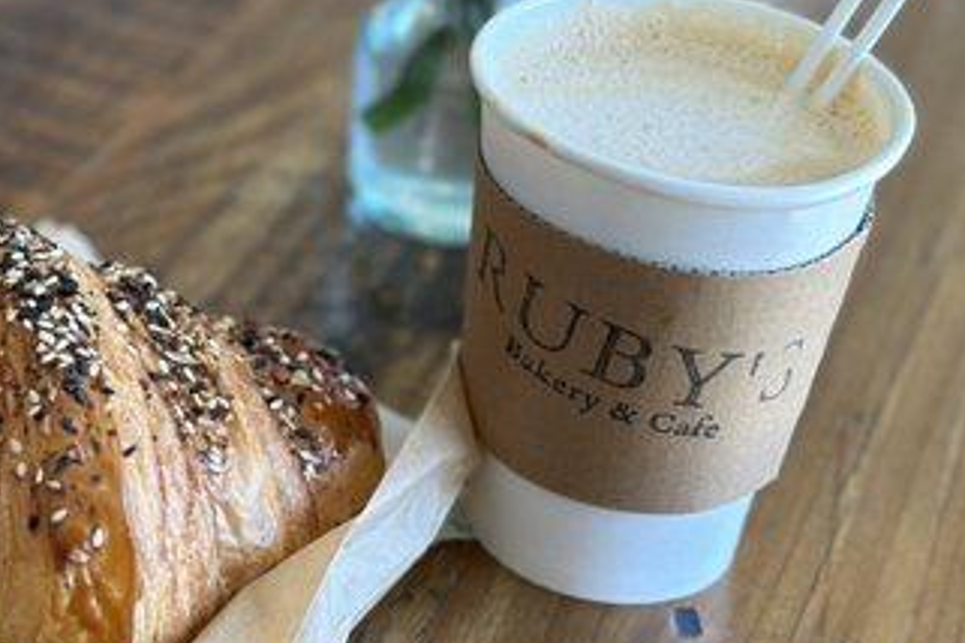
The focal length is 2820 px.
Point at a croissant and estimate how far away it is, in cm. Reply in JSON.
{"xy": [16, 479], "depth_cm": 58.1}
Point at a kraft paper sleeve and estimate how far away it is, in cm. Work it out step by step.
Position in the image: (635, 362)
Edges: (464, 332), (807, 392)
Span in pixels = sqrt((807 - 464)^2 + (392 - 332)^2) = 348 px
Physical span: about 7.4 cm
Distance = focal length * physical span / span in pixels = 2820 * 7.4 / 348 = 60.0 cm
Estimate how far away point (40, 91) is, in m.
0.827
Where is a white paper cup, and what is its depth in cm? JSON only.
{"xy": [644, 235], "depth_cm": 57.9}
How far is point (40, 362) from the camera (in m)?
0.592
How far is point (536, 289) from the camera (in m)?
0.601
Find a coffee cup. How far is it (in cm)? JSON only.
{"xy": [650, 253], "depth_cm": 58.1}
